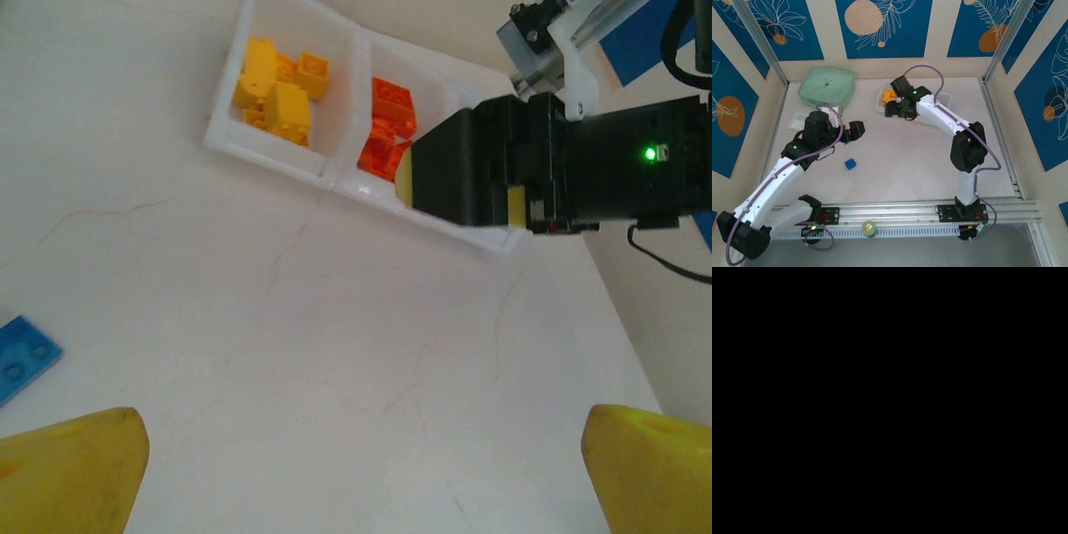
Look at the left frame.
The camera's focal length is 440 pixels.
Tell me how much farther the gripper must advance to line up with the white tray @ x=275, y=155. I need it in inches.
12.4 inches.

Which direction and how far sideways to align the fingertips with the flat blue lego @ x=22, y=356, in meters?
Roughly 0.192 meters to the left for the flat blue lego @ x=22, y=356.

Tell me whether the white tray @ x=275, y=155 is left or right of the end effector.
The white tray @ x=275, y=155? left.

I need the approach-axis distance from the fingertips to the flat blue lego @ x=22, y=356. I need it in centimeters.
About 12.9 centimeters along the axis.

